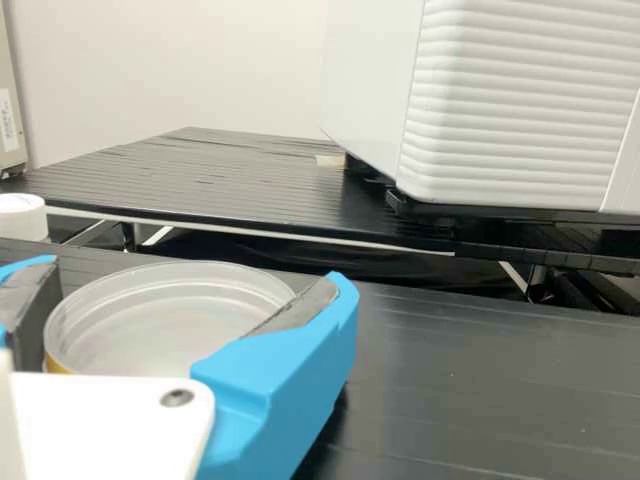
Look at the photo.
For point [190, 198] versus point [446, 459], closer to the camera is point [446, 459].
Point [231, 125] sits 0.969 meters from the camera.
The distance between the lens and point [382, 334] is 0.204 meters.
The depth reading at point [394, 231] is 0.359 meters.
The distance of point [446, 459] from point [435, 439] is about 0.008 meters.
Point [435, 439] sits 0.145 meters from the camera.
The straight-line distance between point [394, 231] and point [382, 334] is 0.166 meters.
